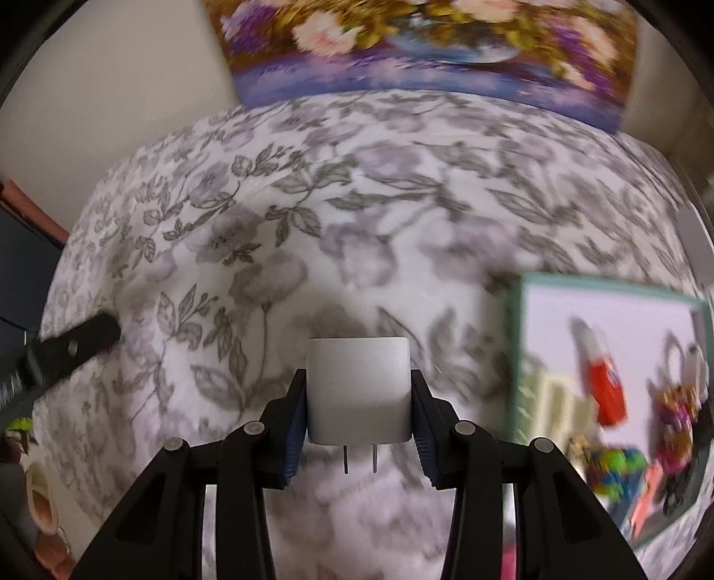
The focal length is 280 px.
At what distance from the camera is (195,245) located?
226 millimetres

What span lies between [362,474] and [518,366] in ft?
0.380

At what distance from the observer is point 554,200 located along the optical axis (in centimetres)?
18.8

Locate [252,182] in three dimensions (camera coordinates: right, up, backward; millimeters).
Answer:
(-106, 128, -249)

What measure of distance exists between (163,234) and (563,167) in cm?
45.0

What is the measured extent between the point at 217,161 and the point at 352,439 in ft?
1.134

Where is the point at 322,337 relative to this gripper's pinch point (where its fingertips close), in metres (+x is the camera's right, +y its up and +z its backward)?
(-0.023, 0.015, -0.055)

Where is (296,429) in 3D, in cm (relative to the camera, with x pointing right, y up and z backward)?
(-2.0, -4.1, -8.3)

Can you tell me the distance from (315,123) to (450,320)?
26.6 centimetres

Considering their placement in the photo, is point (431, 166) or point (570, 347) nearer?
point (570, 347)

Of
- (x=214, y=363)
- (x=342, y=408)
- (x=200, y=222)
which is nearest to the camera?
(x=342, y=408)

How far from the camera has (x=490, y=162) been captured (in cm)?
20.9

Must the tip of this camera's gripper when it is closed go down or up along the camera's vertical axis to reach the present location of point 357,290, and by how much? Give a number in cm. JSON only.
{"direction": "up", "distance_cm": 4.8}

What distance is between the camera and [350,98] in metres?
0.277

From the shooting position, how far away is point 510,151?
211mm

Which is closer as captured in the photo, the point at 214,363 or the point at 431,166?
the point at 214,363

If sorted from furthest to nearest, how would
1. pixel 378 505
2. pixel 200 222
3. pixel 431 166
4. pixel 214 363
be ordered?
1. pixel 200 222
2. pixel 431 166
3. pixel 214 363
4. pixel 378 505

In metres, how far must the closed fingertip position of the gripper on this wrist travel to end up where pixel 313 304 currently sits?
0.081

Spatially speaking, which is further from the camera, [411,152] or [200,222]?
[200,222]

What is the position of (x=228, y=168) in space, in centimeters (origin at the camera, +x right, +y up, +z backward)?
(-15.0, 16.3, -26.8)

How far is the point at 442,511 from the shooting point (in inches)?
5.28

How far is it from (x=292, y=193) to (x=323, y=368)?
7.24 inches

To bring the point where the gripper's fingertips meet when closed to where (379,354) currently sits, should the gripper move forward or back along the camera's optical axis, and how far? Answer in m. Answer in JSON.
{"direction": "back", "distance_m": 0.030}

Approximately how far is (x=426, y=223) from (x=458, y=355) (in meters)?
0.101

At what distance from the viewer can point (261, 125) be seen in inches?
11.37

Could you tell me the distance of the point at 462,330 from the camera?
17.1 centimetres

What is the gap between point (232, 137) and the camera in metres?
0.293
